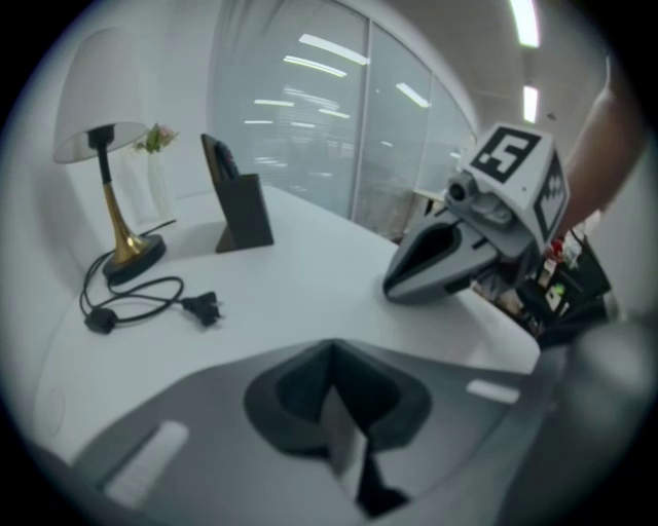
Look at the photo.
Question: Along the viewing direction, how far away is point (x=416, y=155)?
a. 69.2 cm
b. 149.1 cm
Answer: b. 149.1 cm

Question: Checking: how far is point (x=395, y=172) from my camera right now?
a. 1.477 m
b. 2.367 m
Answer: a. 1.477 m

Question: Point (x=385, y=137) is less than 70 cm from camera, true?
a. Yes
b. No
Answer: b. No

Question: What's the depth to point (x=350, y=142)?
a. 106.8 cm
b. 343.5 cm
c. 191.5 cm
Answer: a. 106.8 cm

